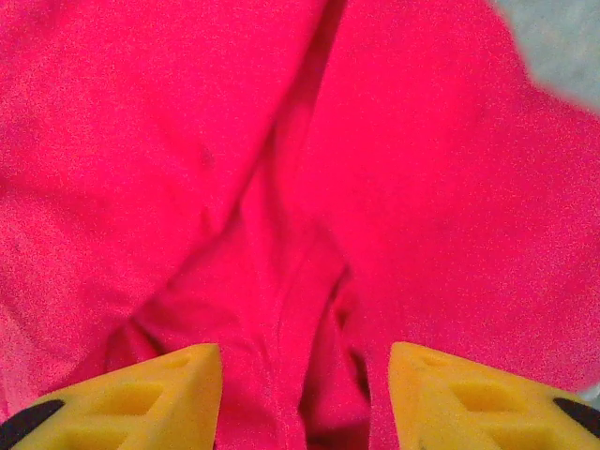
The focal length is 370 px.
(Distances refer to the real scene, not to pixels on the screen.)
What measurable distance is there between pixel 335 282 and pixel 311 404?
72 mm

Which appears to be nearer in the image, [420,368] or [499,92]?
[420,368]

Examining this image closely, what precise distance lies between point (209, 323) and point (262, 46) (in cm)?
16.1

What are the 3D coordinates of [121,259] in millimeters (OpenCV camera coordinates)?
(-103, 21, 205)

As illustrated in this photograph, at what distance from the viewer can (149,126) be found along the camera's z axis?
0.194 m

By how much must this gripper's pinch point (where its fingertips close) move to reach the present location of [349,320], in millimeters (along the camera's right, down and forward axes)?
(22, 14, 89)

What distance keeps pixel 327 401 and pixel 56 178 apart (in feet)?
0.655

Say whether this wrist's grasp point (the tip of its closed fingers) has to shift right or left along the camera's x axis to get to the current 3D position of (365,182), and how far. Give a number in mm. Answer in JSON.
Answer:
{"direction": "right", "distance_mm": 29}

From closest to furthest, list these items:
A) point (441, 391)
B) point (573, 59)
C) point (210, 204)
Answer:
point (441, 391), point (573, 59), point (210, 204)

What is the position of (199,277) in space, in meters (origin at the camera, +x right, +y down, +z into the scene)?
(-0.063, 0.033, 0.221)

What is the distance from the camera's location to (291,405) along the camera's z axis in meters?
0.205

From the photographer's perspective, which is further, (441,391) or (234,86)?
(234,86)

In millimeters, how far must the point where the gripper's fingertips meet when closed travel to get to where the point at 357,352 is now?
98

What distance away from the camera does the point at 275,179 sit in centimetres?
19.1

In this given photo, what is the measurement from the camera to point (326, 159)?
175mm

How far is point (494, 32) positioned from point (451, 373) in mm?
147

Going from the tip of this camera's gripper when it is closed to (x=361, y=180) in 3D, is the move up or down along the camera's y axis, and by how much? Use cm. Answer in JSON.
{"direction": "up", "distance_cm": 5.5}

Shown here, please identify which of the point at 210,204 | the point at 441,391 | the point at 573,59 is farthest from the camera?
the point at 210,204

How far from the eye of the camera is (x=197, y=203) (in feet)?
0.651

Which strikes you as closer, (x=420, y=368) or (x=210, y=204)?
(x=420, y=368)

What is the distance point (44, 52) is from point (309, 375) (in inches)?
9.46

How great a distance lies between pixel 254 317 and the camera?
0.216 metres

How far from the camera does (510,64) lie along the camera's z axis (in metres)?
0.154

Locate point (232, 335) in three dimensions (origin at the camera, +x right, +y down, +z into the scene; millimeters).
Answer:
(-44, 69, 224)

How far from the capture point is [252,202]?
0.195m

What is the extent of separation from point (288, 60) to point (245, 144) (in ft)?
0.147

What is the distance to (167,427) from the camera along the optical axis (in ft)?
0.199
